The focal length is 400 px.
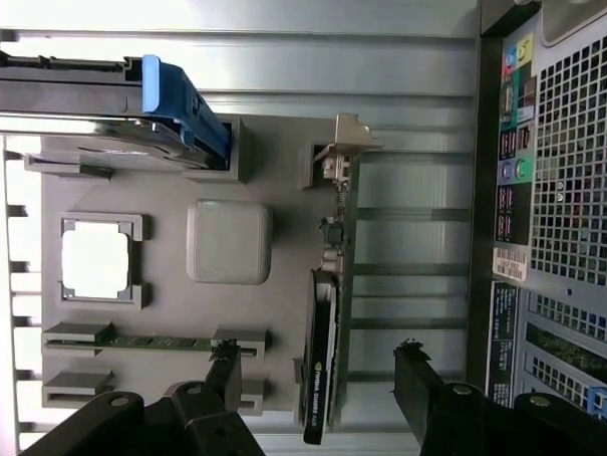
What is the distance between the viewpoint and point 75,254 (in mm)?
251

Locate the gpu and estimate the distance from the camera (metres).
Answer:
(325, 332), 0.202 metres

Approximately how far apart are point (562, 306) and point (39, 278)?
0.334m

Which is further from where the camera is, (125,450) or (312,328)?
(312,328)

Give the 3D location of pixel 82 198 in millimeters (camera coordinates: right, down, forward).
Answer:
(-150, -20, 264)

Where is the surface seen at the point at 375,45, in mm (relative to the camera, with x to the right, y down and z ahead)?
(49, -125, 273)

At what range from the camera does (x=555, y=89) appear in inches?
8.33

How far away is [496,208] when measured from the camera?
10.47 inches

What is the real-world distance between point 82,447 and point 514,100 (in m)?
0.274

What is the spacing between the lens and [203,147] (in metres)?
0.183

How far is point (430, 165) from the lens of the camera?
0.913ft

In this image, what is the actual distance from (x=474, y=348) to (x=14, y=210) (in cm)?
33.9

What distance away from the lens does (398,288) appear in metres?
0.283

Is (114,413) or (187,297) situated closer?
(114,413)

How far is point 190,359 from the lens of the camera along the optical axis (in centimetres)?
27.2

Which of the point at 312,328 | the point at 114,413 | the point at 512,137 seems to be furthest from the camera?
the point at 512,137

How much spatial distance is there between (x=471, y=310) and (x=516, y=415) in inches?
7.50

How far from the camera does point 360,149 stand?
16.7 centimetres
